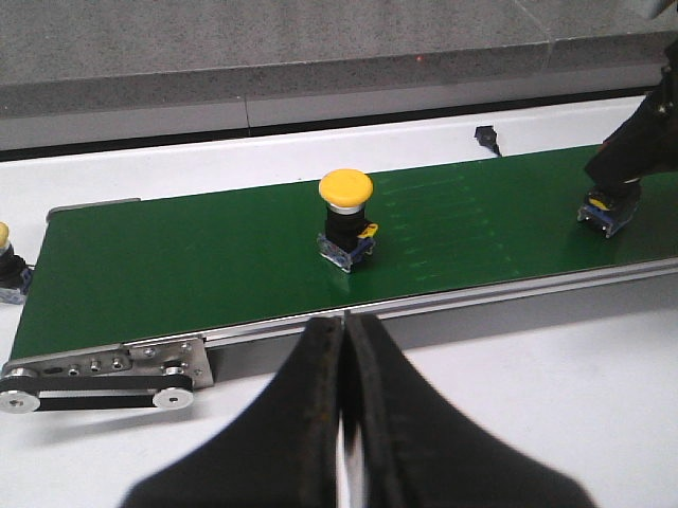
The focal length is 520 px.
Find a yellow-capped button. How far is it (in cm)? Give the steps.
Pixel: (344, 187)
Edges: (319, 187), (372, 187)
Size in the image = 372 - 319 = 53 px
Actual size ≈ 3.6 cm
Depth = focal length × actual size / size in the image = 520 × 3.6 / 53 = 35.3 cm
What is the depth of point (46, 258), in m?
0.41
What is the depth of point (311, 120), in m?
0.65
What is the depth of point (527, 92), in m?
0.68
